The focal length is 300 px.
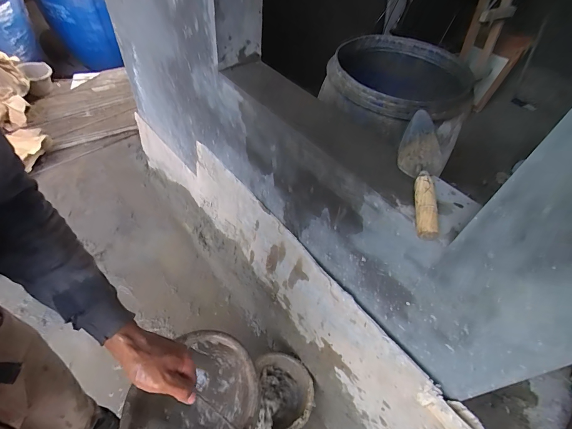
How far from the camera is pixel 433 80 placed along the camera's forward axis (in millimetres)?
1123

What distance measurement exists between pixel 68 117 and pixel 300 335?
7.918 ft

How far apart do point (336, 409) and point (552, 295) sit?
34.81 inches

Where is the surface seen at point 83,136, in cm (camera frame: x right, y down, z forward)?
(-144.8, -55.8, 217.7)

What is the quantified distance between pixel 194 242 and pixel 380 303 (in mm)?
1076

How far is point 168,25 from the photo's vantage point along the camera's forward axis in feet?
3.062

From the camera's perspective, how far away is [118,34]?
133.1 cm

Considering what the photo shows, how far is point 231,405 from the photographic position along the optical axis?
604mm

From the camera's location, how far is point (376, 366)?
2.650ft

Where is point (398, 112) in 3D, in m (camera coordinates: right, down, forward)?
(0.301, -0.273, 0.815)

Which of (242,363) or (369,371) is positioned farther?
(369,371)

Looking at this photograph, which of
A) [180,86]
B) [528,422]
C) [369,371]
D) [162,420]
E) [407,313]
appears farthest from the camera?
[528,422]

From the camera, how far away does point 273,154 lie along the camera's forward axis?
797 mm

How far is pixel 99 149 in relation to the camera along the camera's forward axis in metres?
2.069

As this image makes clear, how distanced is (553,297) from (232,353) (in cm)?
56.6

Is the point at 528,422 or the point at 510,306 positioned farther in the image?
the point at 528,422

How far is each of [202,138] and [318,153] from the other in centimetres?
62.3

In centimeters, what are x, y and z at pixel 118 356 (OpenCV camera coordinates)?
(-22.0, 18.7, 40.1)

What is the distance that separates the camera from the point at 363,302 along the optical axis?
0.781m

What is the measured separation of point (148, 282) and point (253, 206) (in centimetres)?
80.7

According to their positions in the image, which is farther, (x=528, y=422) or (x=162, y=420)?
(x=528, y=422)

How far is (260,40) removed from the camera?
33.24 inches

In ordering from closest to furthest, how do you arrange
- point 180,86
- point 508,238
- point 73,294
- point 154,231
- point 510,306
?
point 73,294, point 508,238, point 510,306, point 180,86, point 154,231
